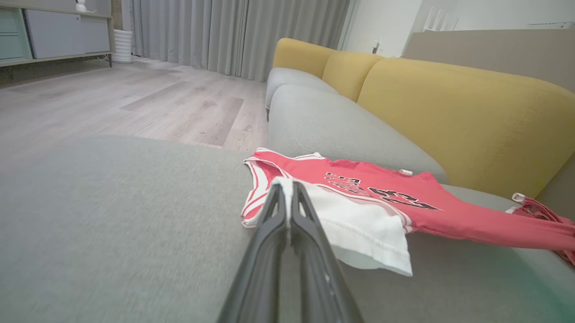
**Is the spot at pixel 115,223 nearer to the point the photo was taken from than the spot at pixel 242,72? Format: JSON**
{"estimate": true}

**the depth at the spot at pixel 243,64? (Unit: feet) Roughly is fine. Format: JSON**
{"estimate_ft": 11}

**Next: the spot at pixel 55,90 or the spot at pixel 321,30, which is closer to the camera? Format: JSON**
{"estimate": "spot at pixel 55,90"}

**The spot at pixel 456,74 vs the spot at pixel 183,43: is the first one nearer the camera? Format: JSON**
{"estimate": true}

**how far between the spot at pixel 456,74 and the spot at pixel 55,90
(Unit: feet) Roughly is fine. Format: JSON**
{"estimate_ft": 8}

